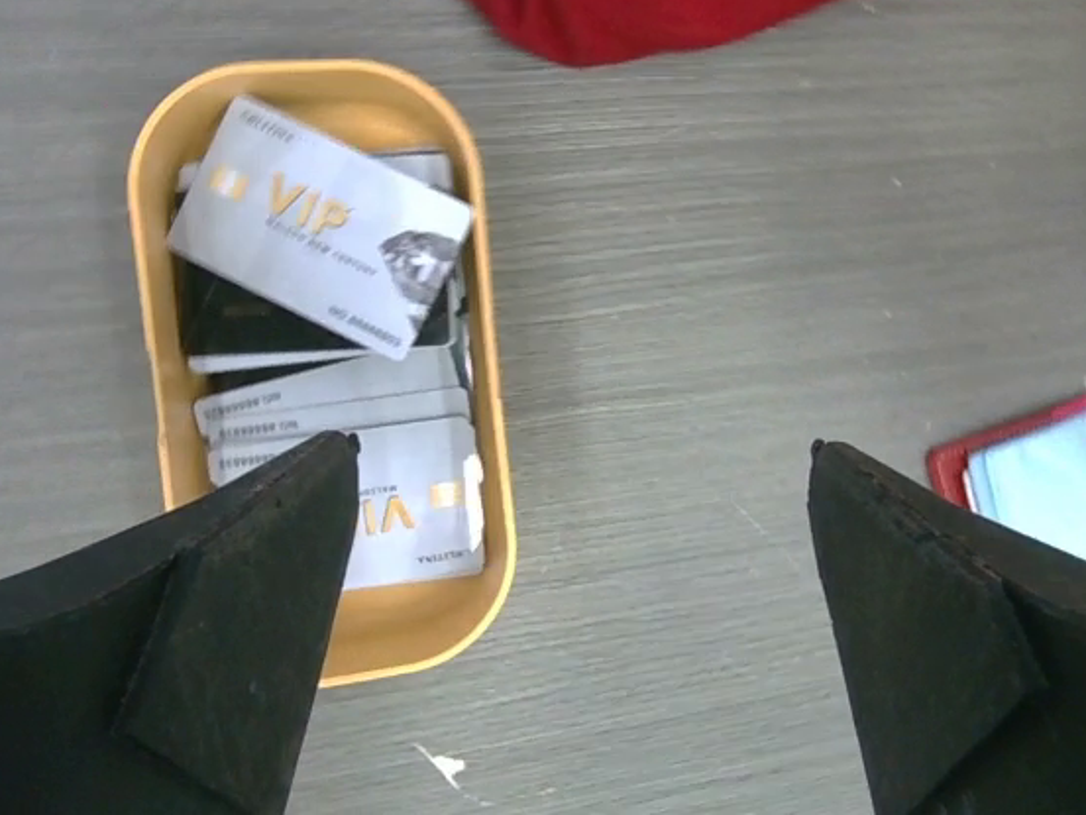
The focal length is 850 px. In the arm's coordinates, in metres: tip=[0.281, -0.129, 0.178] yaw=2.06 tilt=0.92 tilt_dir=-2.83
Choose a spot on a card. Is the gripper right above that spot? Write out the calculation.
Card: at (309, 224)
Going straight down, the gripper lands at: (501, 417)
Offset right in the picture ≈ -0.059 m
Offset up in the picture ≈ 0.061 m
Picture right, in the arm's axes = (cos(yaw), sin(yaw)) = (cos(2.06), sin(2.06)) = (-0.470, 0.883)
Picture up, in the arm's axes = (-sin(yaw), cos(yaw)) = (-0.883, -0.470)
Move = offset right * picture right + offset up * picture up = -0.059 * (-0.470, 0.883) + 0.061 * (-0.883, -0.470) = (-0.026, -0.081) m
New position = tip + move = (0.281, -0.129) + (-0.026, -0.081) = (0.255, -0.210) m
Length of the move = sqrt((-0.026)^2 + (-0.081)^2) = 0.085 m
Lined up (within 0.02 m)? 0.085 >= 0.02, so no
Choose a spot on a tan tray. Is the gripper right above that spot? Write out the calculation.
Tan tray: at (407, 627)
Going straight down, the gripper lands at: (501, 417)
Offset right in the picture ≈ -0.029 m
Offset up in the picture ≈ -0.072 m
Picture right, in the arm's axes = (cos(yaw), sin(yaw)) = (cos(2.06), sin(2.06)) = (-0.470, 0.883)
Picture up, in the arm's axes = (-sin(yaw), cos(yaw)) = (-0.883, -0.470)
Move = offset right * picture right + offset up * picture up = -0.029 * (-0.470, 0.883) + (-0.072) * (-0.883, -0.470) = (0.077, 0.008) m
New position = tip + move = (0.281, -0.129) + (0.077, 0.008) = (0.358, -0.121) m
Length of the move = sqrt(0.077^2 + 0.008^2) = 0.077 m
Lined up (within 0.02 m)? 0.077 >= 0.02, so no
